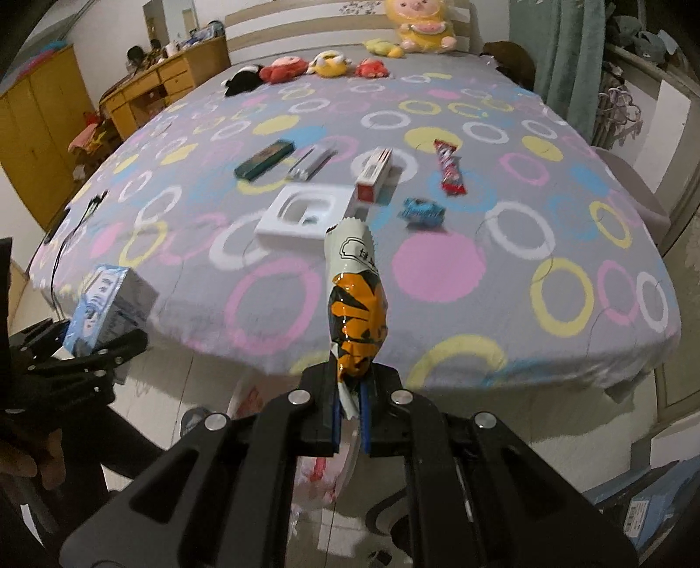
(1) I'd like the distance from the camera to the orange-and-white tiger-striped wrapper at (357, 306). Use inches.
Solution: 3.5 inches
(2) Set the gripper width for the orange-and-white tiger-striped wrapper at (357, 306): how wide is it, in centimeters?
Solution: 2.0 centimeters
